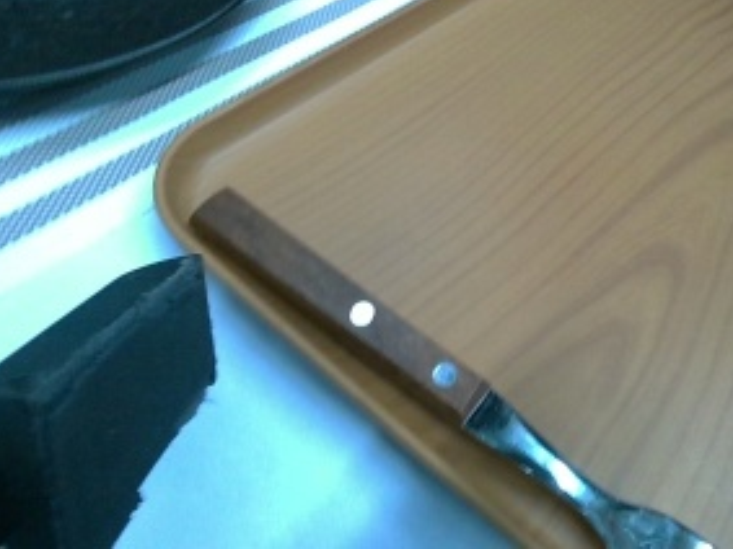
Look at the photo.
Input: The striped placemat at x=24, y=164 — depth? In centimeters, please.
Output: 18.1 cm
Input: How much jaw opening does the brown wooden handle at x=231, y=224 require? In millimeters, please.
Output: 13 mm
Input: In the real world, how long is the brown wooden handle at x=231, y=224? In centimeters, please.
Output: 9.8 cm
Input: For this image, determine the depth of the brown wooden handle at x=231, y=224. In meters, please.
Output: 0.164 m
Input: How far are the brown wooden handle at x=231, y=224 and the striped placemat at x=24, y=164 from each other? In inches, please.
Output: 3.1 in
